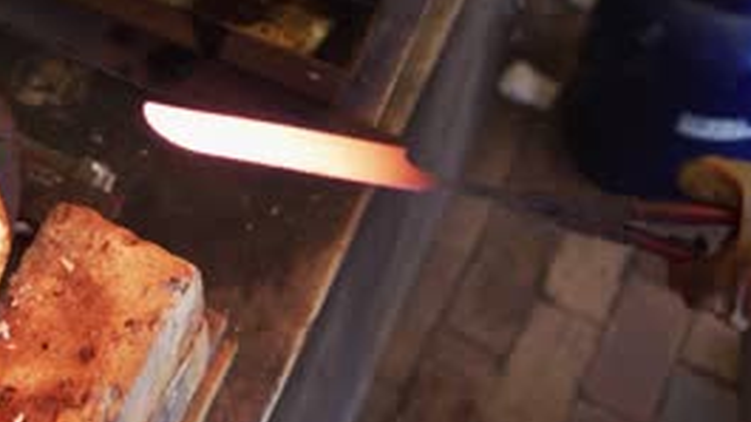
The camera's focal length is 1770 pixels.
Comparing the pliers and the blue gas cylinder, the more distant object is the blue gas cylinder.
